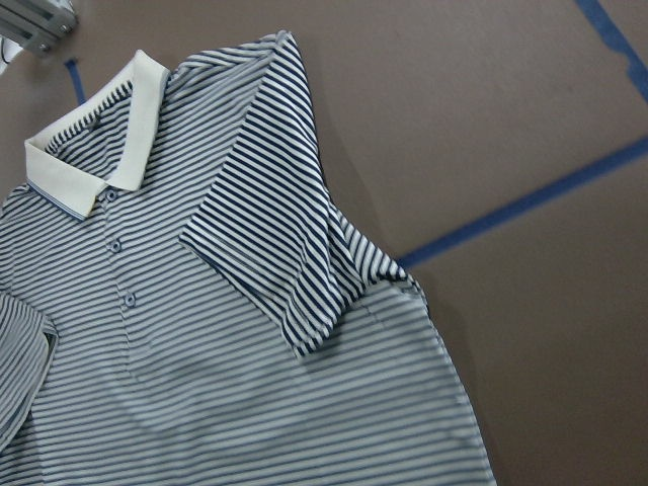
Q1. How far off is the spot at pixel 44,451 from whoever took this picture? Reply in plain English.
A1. About 416 mm.

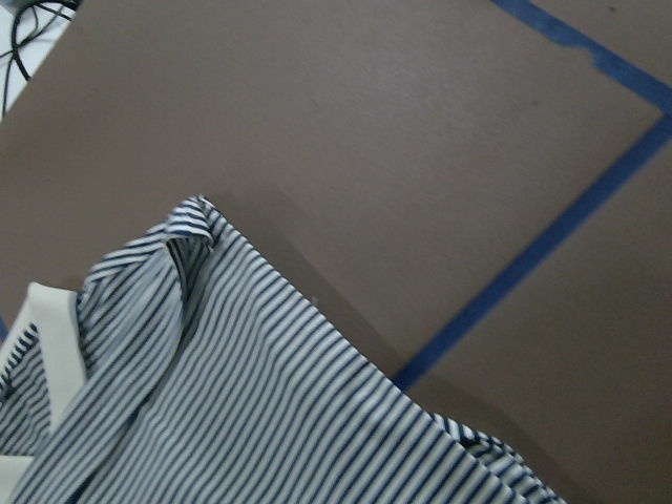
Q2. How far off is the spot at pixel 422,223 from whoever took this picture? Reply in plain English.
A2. About 255 mm.

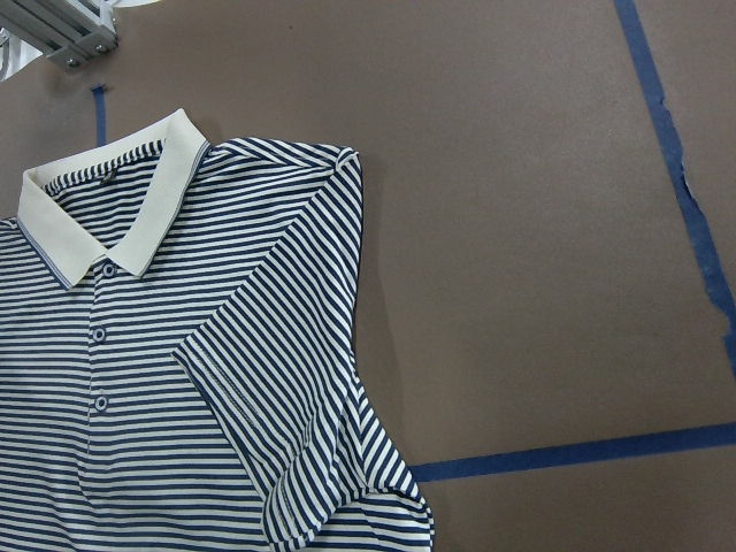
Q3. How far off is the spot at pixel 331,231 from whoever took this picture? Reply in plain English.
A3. About 344 mm.

